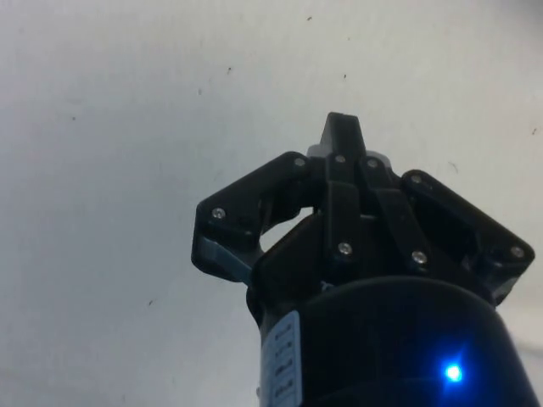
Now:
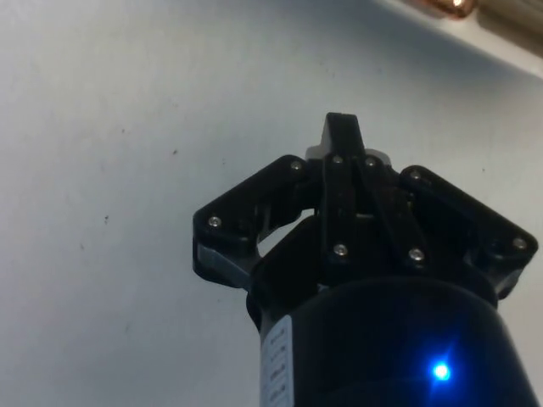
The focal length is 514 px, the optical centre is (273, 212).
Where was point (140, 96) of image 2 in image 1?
out of view
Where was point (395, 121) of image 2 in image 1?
[508, 34]
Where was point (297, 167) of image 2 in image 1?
moved
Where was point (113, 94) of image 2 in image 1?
out of view
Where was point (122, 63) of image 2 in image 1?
out of view
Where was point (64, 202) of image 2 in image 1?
[196, 46]
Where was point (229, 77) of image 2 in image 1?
out of view
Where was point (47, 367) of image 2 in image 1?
[135, 199]
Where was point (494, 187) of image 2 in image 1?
out of view
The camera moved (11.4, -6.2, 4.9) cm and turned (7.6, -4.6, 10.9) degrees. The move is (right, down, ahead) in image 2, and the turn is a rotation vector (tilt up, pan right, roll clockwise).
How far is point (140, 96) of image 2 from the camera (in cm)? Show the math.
In image 1: out of view, so can't triangulate
Estimated depth ~ 37.5 cm
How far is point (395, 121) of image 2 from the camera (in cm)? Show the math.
In image 1: (508, 34)
Lens distortion: small
With the camera's turn undone = (508, 34) rotated by (-7.6, 4.6, -10.9) degrees = (516, 58)
Disparity in x = 516 - 395 = 121 px
Pixels from centre = 516 - 273 = 243 px
Depth = (focal length * move right - pixels from centre * move ahead) / disparity = (514 * 11.4 - 243 * 4.9) / 121 = (5859.6 - 1190.7) / 121 = 4668.9 / 121 = 38.6 cm
